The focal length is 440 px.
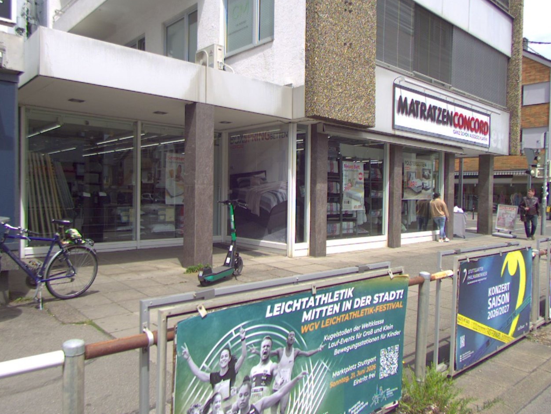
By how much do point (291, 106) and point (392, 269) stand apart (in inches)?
147

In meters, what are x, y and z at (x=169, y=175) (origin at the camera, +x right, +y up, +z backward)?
(-2.53, 0.73, -10.21)

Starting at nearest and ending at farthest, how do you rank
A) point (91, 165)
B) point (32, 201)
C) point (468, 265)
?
point (32, 201), point (468, 265), point (91, 165)

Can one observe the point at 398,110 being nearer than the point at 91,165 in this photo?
Yes

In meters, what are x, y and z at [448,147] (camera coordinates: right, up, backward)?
(5.16, 1.72, -13.61)

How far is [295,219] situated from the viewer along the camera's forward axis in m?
11.6

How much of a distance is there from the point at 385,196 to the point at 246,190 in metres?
4.03

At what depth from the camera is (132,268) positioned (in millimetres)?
7432

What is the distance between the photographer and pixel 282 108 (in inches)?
353

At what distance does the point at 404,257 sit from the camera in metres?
9.99

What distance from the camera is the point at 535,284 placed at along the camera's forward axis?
25.6 feet

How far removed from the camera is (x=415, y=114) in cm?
1194

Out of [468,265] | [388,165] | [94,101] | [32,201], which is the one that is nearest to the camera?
[94,101]

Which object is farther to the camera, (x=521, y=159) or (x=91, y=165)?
(x=521, y=159)

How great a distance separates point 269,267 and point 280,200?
214cm

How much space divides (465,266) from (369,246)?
9.03 ft

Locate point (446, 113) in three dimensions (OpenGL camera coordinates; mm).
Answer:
(4929, 2606, -13099)

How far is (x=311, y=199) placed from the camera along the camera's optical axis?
993cm

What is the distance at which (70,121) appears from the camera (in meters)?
8.97

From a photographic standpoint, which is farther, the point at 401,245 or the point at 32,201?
the point at 401,245

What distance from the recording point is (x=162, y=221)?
1037 centimetres

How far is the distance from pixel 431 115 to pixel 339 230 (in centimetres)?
409

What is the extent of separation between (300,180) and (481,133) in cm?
747
